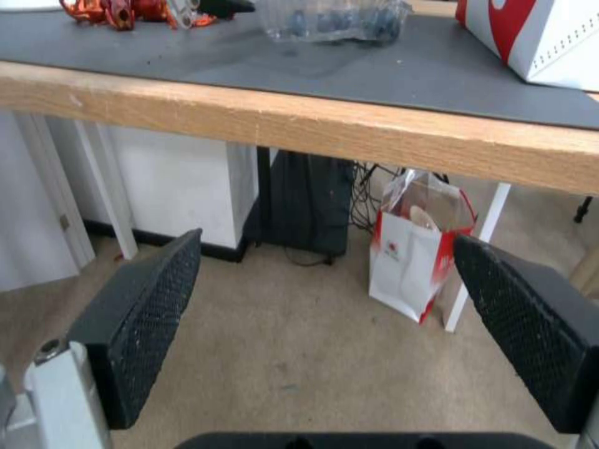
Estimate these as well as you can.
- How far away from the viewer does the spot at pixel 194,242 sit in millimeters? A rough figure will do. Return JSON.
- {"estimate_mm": 112}
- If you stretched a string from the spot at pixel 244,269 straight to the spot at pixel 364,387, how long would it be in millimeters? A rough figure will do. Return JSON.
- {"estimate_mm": 578}
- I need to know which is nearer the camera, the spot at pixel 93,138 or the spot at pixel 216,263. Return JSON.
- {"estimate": "spot at pixel 93,138"}
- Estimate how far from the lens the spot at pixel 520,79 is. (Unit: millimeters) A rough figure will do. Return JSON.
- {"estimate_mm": 282}
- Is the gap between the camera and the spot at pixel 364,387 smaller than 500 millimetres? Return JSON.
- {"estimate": false}
